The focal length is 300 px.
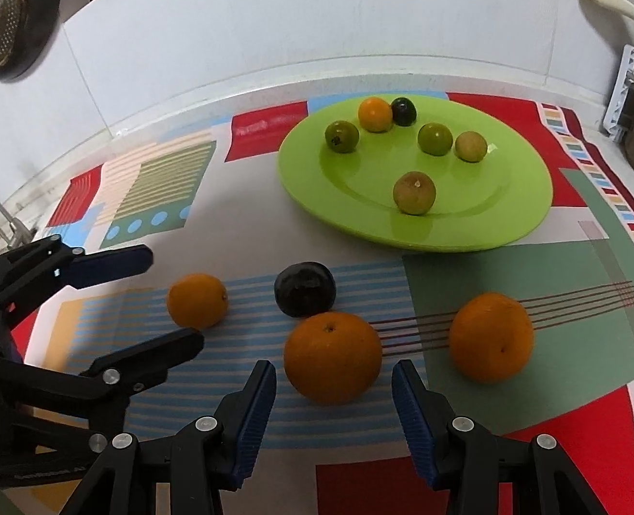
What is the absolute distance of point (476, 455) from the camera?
5.5 cm

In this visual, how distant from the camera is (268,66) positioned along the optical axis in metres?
0.28

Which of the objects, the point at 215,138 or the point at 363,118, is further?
the point at 215,138

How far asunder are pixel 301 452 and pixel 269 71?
13.75 inches

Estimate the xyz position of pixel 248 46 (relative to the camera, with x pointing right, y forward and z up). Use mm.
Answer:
(-78, 261, 234)

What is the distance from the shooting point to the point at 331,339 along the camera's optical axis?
0.367 ft

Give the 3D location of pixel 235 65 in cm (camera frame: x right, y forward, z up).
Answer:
(-9.4, 27.8, 22.0)

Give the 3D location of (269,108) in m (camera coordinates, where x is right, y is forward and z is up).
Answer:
(-0.056, 0.306, 0.170)

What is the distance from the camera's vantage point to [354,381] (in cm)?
10.7

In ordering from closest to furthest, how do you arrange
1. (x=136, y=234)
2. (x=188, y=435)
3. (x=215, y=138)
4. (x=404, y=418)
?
(x=188, y=435)
(x=404, y=418)
(x=136, y=234)
(x=215, y=138)

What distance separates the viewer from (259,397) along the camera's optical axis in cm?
9.1

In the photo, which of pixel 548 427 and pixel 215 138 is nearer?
pixel 548 427

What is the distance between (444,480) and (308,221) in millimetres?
172

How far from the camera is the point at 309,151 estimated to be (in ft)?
0.77

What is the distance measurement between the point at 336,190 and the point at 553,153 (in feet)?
0.80

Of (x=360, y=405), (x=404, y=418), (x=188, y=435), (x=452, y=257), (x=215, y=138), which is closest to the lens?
(x=188, y=435)

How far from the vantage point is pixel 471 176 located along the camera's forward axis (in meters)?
0.20

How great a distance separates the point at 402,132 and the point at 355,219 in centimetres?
13.6

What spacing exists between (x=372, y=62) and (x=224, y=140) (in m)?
0.18

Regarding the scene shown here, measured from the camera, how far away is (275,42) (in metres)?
0.26

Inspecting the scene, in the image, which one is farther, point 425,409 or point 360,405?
point 360,405

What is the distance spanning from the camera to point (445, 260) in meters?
0.17

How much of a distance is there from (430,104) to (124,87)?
1.191 ft
